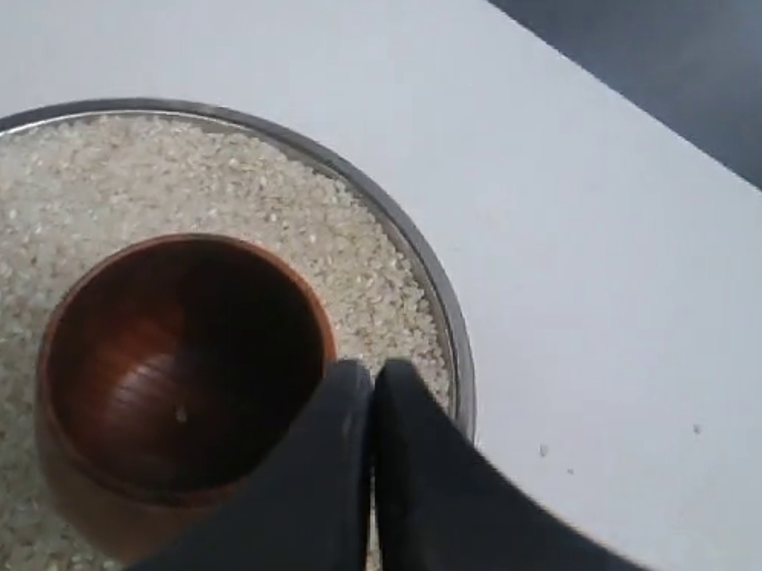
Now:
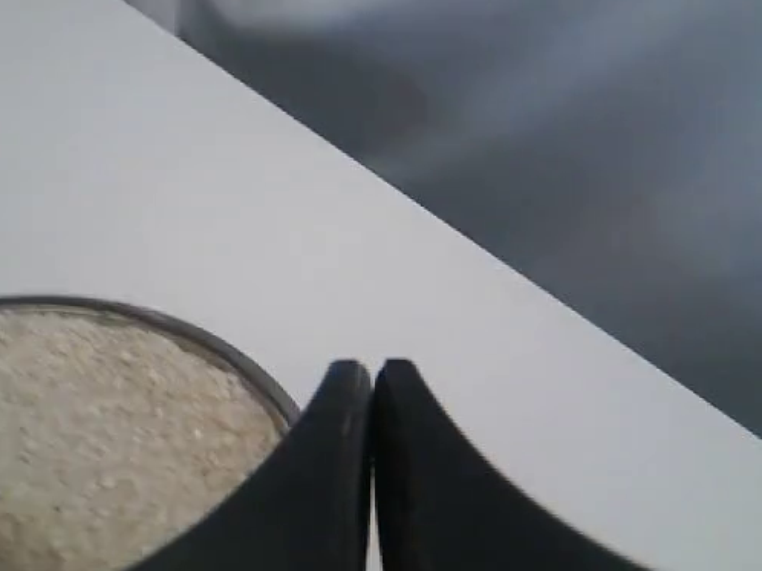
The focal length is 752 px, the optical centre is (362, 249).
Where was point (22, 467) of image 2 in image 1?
hidden
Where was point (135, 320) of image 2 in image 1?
[237, 126]
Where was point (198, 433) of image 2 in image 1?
[312, 238]
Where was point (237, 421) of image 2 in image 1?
[349, 227]
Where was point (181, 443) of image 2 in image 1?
[298, 246]
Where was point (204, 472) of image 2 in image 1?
[321, 273]
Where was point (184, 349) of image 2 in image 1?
[290, 157]
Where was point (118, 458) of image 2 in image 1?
hidden
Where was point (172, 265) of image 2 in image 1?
[256, 74]
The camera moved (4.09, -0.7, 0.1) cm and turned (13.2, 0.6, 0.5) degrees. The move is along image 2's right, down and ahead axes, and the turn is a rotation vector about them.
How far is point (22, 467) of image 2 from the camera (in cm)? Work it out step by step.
Match in image 1: hidden, so can't triangulate
Estimated depth ≈ 25.3 cm
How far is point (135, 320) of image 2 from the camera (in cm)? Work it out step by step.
Match in image 1: (237, 126)
Lens distortion: small
With the camera's turn undone = (237, 126) rotated by (-13.2, -0.6, -0.5) degrees = (230, 301)
Parallax in x = 230 - 135 = 95 px
Pixels from centre = 230 - 362 = -132 px
Depth = (focal length · move right - pixels from centre · move ahead) / parallax = (752 · 4.09 - (-132) · 0.1) / 95 = (3075.68 - (-13.2)) / 95 = 3088.88 / 95 = 32.5 cm
